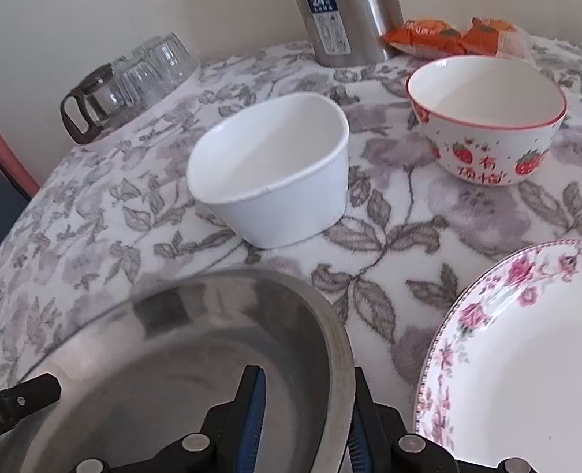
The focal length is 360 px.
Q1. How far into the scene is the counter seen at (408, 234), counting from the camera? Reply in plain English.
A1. Its depth is about 21.6 cm.

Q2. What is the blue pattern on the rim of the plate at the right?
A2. The pattern on the plate's rim is pink, not blue, and it shows flowers.

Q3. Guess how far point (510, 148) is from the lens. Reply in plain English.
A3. Point (510, 148) sits about 17.6 cm away.

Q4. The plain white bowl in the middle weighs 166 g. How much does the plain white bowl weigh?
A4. 166 g

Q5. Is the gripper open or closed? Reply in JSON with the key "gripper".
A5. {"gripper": "open"}

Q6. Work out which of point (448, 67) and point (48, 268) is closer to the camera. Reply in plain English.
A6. Pretty sure it's point (448, 67).

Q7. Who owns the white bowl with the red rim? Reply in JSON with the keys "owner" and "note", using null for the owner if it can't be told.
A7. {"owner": null, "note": "The photo doesn't show who owns the bowl."}

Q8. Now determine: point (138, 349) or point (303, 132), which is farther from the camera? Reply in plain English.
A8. It's point (303, 132).

